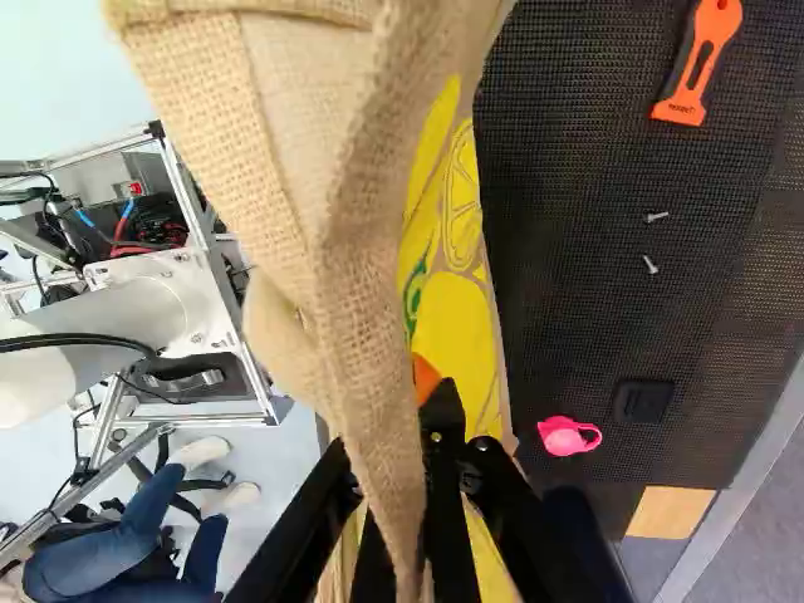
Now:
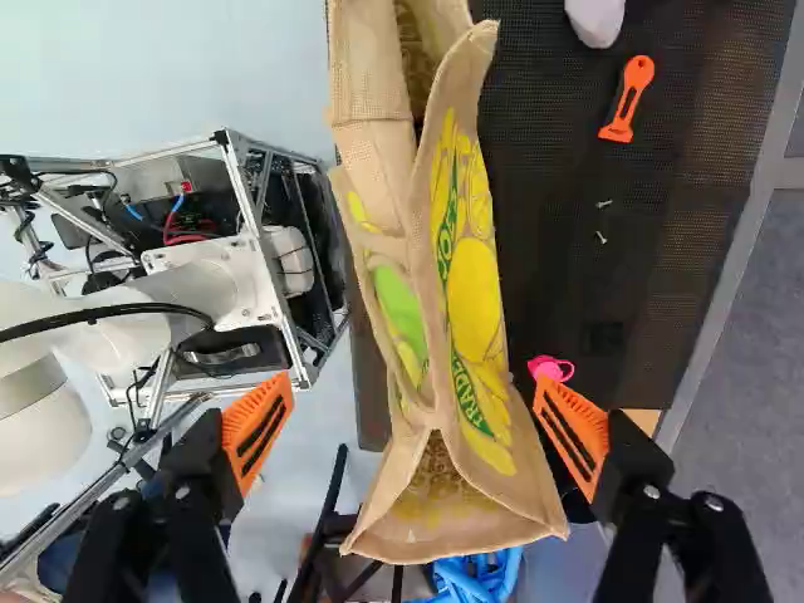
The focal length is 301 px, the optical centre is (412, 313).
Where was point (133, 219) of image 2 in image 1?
[85, 226]
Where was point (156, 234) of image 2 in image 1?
[104, 244]
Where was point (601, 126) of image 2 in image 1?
[656, 101]
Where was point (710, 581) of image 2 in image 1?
on the gripper
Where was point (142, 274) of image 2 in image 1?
[84, 292]
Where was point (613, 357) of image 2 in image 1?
[657, 424]
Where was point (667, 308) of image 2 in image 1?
[739, 364]
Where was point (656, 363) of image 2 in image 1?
[715, 434]
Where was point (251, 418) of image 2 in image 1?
moved
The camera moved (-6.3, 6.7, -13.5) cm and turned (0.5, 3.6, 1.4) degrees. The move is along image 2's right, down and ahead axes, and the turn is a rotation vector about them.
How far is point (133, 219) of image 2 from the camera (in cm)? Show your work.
Match in image 1: (85, 226)
Lens distortion: too large to triangulate
Depth ≈ 67.2 cm
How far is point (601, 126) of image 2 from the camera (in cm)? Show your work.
Match in image 1: (656, 101)
Lens distortion: too large to triangulate
Depth ≈ 42.9 cm
